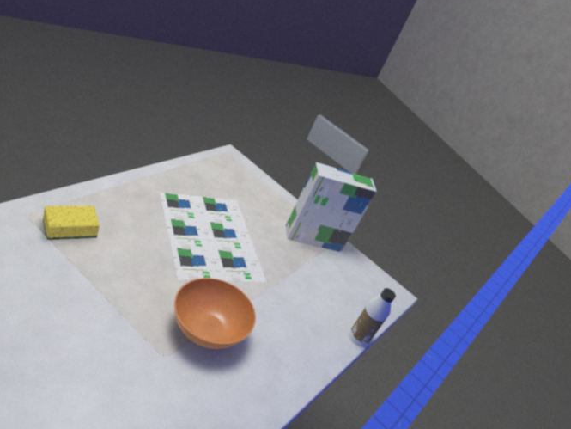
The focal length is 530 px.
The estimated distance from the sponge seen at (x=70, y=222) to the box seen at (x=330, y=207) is 0.60 m.
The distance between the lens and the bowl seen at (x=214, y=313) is 1.10 m.
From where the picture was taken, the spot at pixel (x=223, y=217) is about 1.37 m away.
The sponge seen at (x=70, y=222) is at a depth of 1.10 m.
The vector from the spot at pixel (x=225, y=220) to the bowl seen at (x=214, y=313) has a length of 0.32 m.
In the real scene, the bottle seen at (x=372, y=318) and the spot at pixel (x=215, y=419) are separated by 0.40 m, point to point.
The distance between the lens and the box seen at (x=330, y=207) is 1.34 m.
